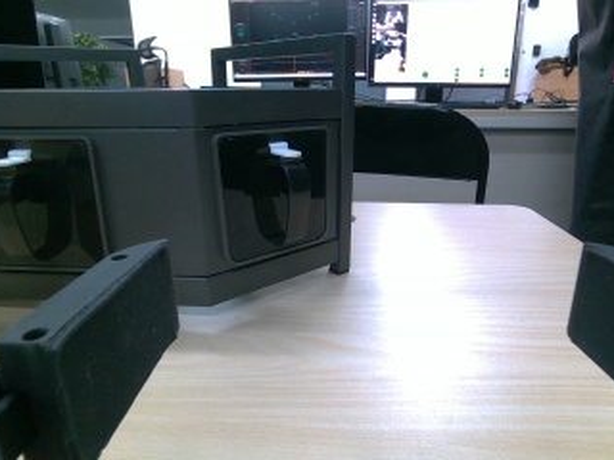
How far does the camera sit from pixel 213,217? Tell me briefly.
Somewhere near 18.5 centimeters.

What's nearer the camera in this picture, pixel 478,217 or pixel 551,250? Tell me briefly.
Pixel 551,250 sits closer.

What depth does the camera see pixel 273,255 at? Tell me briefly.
It's roughly 21.1 centimeters from the lens.

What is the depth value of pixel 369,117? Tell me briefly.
It's about 98.8 centimeters away.

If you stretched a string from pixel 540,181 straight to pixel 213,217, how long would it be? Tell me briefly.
Straight line: 163.4 centimeters.

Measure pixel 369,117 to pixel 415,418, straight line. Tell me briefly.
roughly 91.7 centimeters

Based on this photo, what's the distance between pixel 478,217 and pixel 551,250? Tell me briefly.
Somewhere around 9.8 centimeters.

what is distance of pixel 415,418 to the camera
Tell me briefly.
Roughly 14.1 centimeters from the viewpoint.

